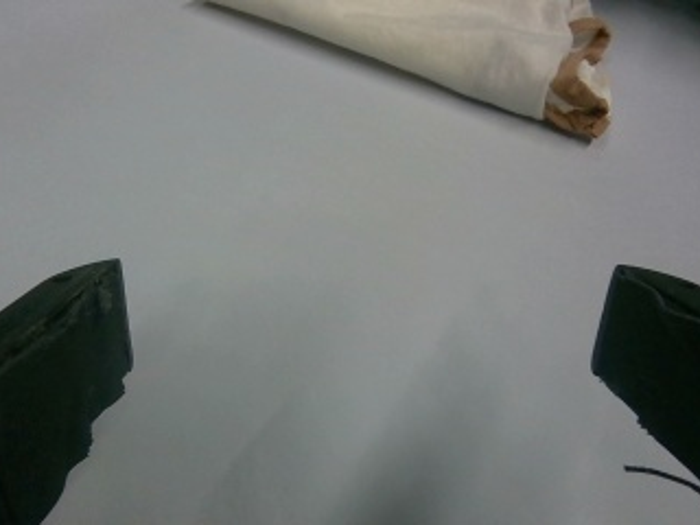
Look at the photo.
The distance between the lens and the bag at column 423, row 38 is 24cm.
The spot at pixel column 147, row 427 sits 13cm from the camera.
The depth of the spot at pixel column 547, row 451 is 14cm.
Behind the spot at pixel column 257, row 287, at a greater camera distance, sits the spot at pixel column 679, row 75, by 13cm.
